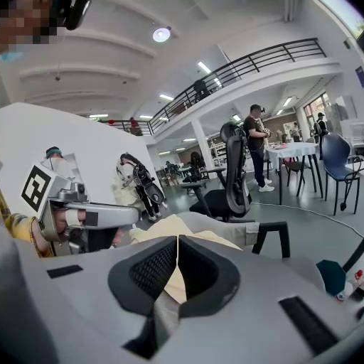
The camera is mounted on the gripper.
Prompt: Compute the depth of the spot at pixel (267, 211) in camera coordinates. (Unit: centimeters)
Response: 124 cm

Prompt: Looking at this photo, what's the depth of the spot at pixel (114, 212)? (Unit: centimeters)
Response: 13 cm

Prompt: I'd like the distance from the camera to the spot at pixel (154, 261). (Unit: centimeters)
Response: 7 cm

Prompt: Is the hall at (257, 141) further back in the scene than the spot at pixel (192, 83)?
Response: No

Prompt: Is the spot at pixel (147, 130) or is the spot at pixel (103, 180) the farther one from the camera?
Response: The spot at pixel (147, 130)

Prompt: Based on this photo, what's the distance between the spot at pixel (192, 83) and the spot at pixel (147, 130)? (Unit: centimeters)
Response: 294 cm

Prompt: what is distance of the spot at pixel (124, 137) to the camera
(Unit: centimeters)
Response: 250 cm

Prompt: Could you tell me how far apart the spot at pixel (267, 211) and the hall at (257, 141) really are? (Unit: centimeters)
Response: 113 cm

